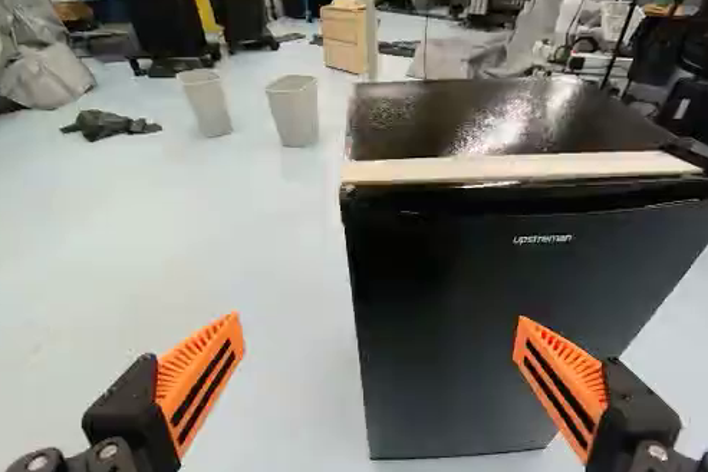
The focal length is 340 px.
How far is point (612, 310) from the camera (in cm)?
51.8
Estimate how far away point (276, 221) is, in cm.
166.1
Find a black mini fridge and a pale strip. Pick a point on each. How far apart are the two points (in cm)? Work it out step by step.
Black mini fridge: at (527, 261), depth ≈ 43.8 cm
Pale strip: at (527, 167), depth ≈ 41.1 cm
Gap across the image ≈ 11.5 cm
Depth gap = 43.8 - 41.1 = 2.7 cm
Total distance = √(gap across the image² + depth gap²) = √(11.5² + 2.7²) = 11.8 cm
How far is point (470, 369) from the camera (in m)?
0.61
